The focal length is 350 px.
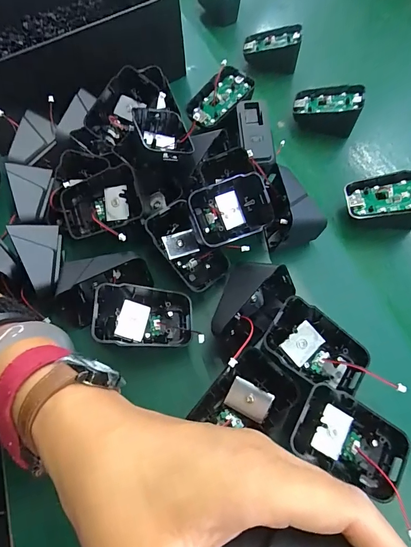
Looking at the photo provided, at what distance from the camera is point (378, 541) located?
119 millimetres

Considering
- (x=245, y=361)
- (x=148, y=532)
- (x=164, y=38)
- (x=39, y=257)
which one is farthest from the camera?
(x=164, y=38)

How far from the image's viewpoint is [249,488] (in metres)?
0.12

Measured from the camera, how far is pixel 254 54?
0.42 meters

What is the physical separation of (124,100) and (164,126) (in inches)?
1.81

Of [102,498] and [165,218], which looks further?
[165,218]

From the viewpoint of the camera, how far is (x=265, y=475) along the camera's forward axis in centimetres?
12.1

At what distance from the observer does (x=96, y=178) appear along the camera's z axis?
0.27m

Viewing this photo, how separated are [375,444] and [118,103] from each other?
34.3cm

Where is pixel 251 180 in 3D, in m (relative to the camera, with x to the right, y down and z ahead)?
(0.036, -0.074, 0.272)

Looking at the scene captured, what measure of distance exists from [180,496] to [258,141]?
29.6cm

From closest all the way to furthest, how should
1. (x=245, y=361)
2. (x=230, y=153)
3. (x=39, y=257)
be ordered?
(x=245, y=361) → (x=39, y=257) → (x=230, y=153)

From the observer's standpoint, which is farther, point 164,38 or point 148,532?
point 164,38

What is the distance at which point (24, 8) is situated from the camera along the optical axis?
17.31 inches

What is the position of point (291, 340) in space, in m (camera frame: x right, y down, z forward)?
(0.060, 0.047, 0.240)

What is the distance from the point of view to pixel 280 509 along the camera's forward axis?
0.390 feet

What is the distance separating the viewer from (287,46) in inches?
16.00

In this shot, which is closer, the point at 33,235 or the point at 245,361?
the point at 245,361

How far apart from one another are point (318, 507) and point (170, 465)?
0.05m

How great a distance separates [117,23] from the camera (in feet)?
1.09

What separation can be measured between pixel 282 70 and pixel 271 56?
2.2cm

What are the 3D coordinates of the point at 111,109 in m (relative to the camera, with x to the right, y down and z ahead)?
(-0.088, -0.156, 0.327)
